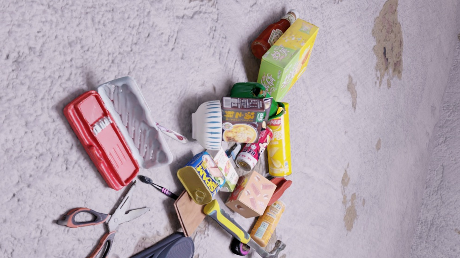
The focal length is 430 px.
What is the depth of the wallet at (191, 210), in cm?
102.6
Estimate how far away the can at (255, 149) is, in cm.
118.0
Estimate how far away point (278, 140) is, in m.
1.214
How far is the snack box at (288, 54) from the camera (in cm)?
117.1
